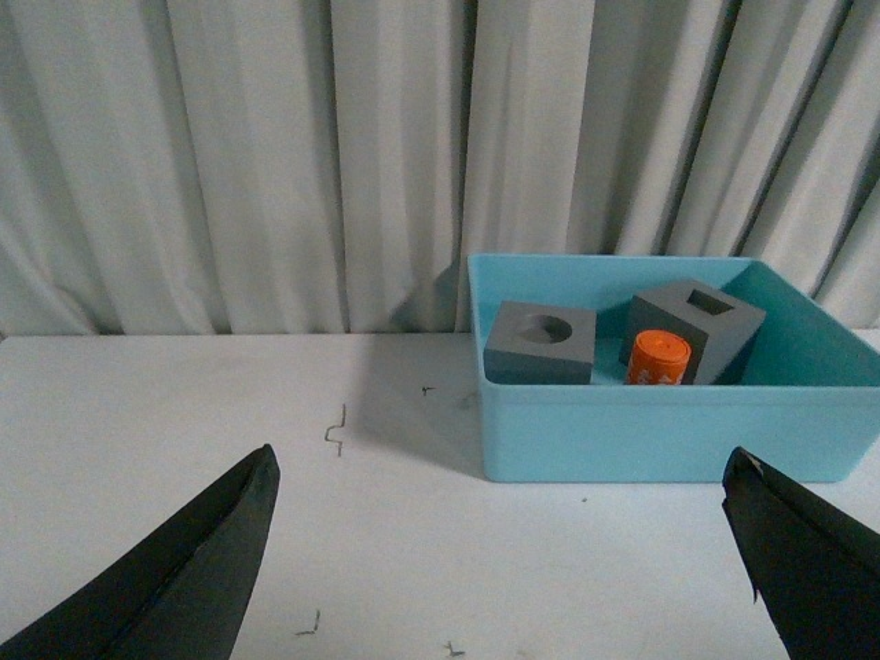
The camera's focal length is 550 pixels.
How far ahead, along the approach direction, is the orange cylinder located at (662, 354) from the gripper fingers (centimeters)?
30.2 cm

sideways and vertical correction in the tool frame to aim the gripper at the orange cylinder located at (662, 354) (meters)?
right by 0.173 m, down by 0.165 m

